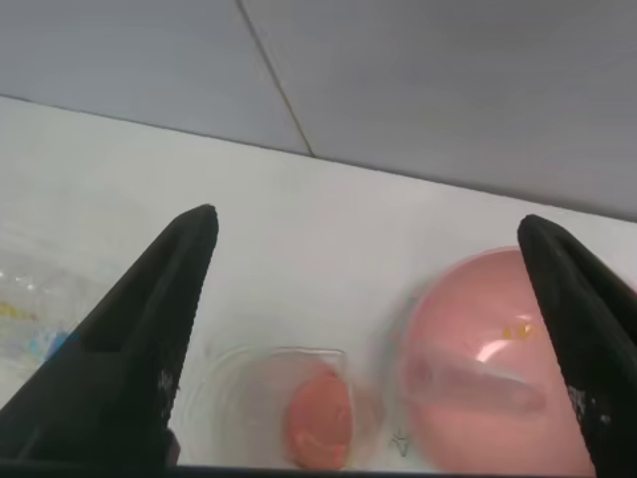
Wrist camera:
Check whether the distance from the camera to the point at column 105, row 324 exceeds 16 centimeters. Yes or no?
no

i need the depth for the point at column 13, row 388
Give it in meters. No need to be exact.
0.40 meters

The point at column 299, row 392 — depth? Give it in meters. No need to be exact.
0.33 meters

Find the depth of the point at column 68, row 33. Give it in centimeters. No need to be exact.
37 centimeters

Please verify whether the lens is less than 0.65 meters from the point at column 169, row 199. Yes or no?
yes

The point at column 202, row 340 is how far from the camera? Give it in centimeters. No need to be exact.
37 centimeters

